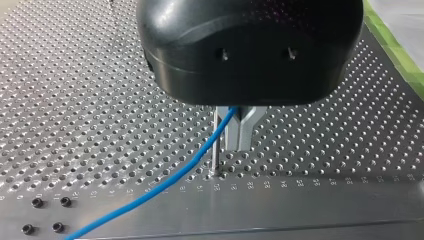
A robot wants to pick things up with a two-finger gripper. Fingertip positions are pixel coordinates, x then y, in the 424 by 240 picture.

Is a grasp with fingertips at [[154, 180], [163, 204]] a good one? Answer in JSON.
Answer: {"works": true}

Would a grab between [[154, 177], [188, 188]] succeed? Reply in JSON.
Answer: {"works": false, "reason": "finger_hits_object"}

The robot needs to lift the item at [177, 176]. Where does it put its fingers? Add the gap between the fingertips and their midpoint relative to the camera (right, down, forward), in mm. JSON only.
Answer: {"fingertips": [[154, 179], [165, 203]], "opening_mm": 34, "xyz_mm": [-63, 70, 348]}

